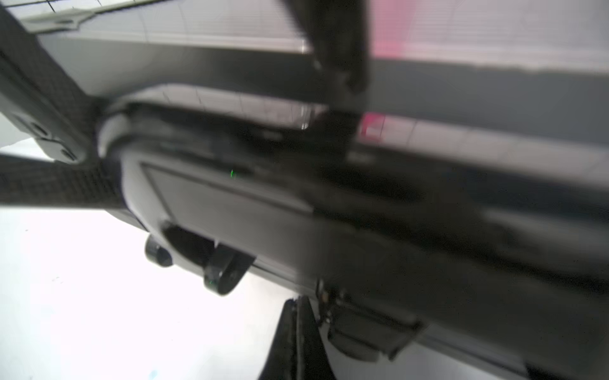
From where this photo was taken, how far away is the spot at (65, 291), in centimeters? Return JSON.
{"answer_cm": 12.5}
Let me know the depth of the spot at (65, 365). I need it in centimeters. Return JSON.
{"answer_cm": 10.1}
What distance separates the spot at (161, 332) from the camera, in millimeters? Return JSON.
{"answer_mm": 108}
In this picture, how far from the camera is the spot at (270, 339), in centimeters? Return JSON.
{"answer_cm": 10.0}
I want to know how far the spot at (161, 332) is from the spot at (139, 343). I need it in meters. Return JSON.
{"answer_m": 0.011}
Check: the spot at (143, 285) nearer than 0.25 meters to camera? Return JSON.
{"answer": true}
